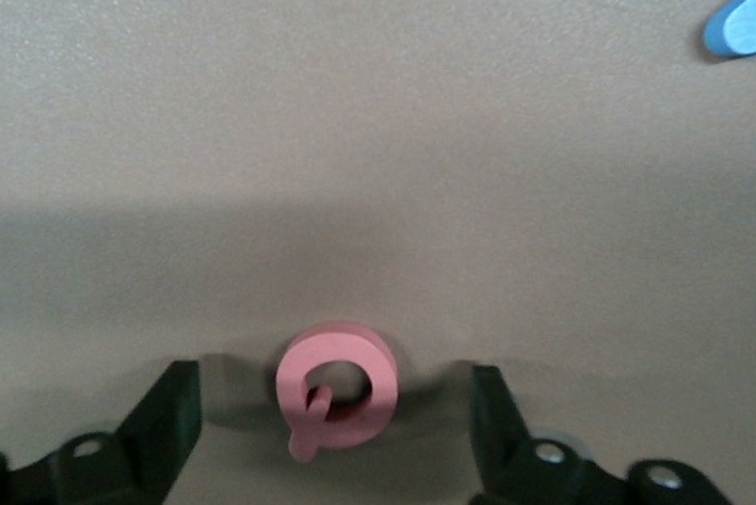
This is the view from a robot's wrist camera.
Report the depth value at the pink letter. Answer in a sentence.
In this image, the depth of the pink letter is roughly 14.7 cm.
Is the pink letter's width under 2 cm? Yes or no?
No.
